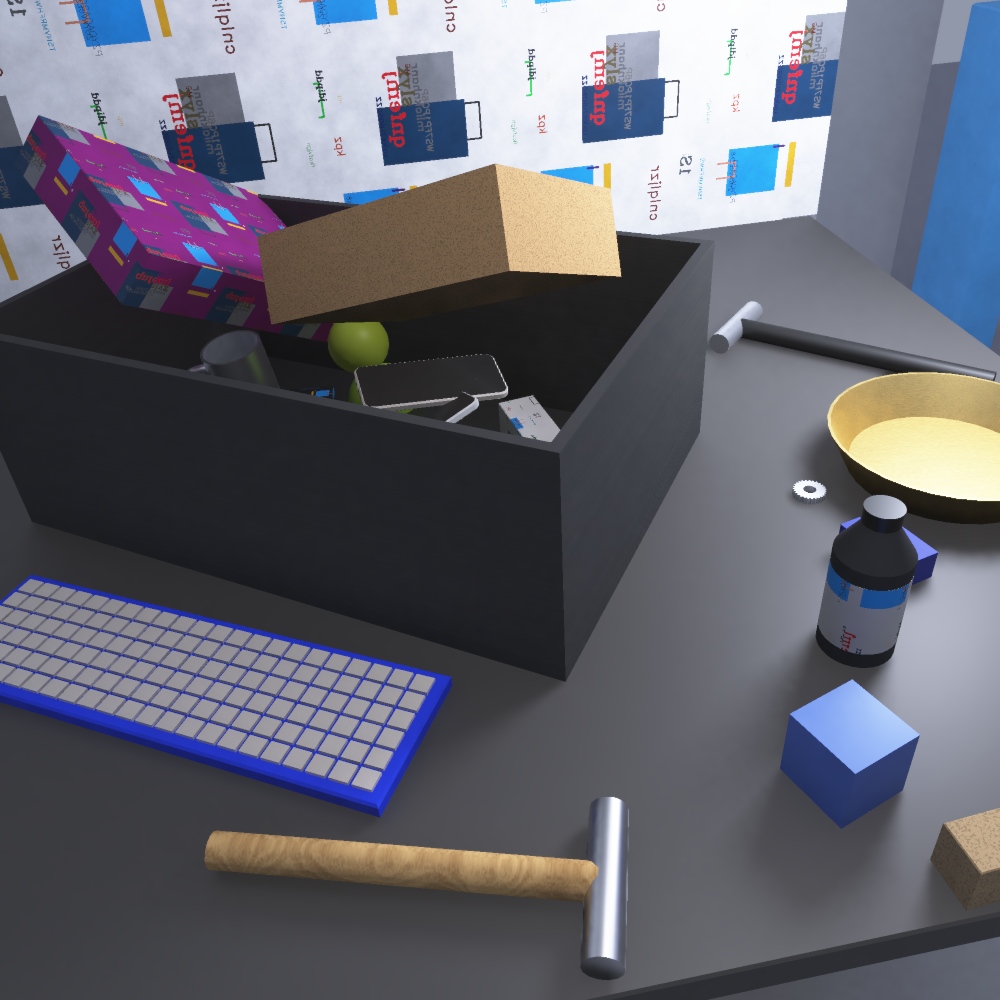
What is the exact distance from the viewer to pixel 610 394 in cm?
69.9

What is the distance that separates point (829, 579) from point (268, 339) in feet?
2.63

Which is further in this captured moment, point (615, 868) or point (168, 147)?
point (168, 147)

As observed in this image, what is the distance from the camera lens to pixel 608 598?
82.0cm

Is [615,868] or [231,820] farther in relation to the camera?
[231,820]

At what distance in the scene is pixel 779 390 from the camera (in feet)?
3.61

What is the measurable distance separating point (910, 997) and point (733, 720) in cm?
69.5

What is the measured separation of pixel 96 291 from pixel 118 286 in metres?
0.18

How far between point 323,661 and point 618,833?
0.927 feet

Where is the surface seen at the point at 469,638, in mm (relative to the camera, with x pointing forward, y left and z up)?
(772, 25, -115)

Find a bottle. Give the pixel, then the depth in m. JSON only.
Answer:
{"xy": [867, 586], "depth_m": 0.696}

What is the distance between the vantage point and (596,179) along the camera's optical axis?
1458 millimetres

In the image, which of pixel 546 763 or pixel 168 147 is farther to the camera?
pixel 168 147

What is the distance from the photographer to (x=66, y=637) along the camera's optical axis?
31.62 inches

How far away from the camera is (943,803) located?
0.64m

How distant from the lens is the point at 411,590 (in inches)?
30.29

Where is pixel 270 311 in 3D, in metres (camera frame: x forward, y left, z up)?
(0.870, 0.214, 0.176)

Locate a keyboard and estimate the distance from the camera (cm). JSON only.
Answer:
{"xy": [217, 691], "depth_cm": 74.2}

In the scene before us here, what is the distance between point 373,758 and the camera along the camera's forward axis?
679 mm
